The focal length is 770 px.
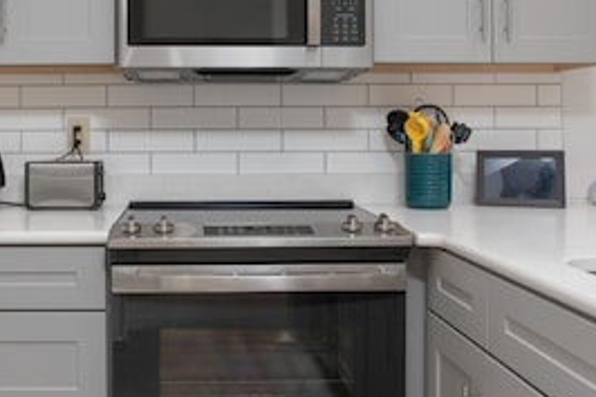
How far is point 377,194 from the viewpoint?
2627 mm

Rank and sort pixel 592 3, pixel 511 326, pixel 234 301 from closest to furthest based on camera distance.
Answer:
pixel 511 326
pixel 234 301
pixel 592 3

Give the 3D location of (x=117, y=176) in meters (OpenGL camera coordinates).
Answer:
(-0.60, 0.08, -2.52)

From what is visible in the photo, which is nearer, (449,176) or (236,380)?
(236,380)

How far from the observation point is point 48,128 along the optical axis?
248 centimetres

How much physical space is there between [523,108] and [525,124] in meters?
0.05

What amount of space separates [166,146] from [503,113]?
3.71 ft

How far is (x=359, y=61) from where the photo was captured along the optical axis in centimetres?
222

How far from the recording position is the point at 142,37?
2128 mm

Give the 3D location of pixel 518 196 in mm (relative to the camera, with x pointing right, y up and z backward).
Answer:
(685, 15, -2569)

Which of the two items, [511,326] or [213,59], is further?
[213,59]

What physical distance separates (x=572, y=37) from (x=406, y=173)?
635mm

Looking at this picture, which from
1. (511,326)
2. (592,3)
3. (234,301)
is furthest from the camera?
(592,3)

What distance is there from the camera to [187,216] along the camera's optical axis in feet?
7.64

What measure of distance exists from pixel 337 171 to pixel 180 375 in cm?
95

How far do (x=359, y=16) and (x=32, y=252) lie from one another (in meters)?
1.11

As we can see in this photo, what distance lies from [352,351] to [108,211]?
882mm

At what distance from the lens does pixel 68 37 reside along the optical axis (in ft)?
7.13

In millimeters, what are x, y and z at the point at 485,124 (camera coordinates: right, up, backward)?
(614, 254, -2678)

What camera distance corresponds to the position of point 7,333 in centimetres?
193

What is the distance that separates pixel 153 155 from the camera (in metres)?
2.53

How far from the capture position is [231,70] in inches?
88.6
